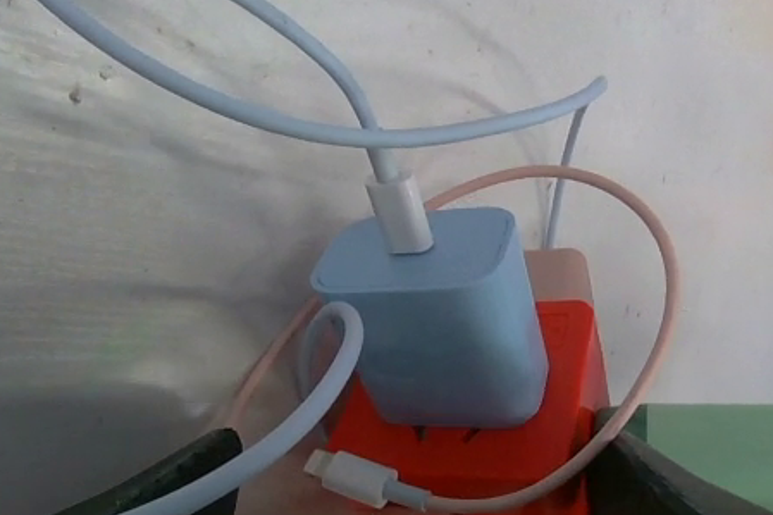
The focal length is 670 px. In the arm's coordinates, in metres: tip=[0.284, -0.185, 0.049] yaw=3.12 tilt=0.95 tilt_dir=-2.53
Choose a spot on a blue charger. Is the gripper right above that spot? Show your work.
Blue charger: pixel (451, 350)
Spot straight below the gripper: (416, 436)
Error right in the image ~ -0.002 m
Error up in the image ~ 0.024 m
Image right, in the arm's axes = (cos(yaw), sin(yaw)) = (cos(3.12), sin(3.12)) = (-1.000, 0.022)
Image up, in the arm's axes = (-sin(yaw), cos(yaw)) = (-0.022, -1.000)
Move = error right * image right + error up * image up = -0.002 * (-1.000, 0.022) + 0.024 * (-0.022, -1.000) = (0.001, -0.024) m
Target = tip + move = (0.284, -0.185) + (0.001, -0.024) = (0.285, -0.209) m
Length of the move = sqrt(0.001**2 + (-0.024)**2) = 0.024 m
Lined up (within 0.02 m)? 0.024 >= 0.02, so no
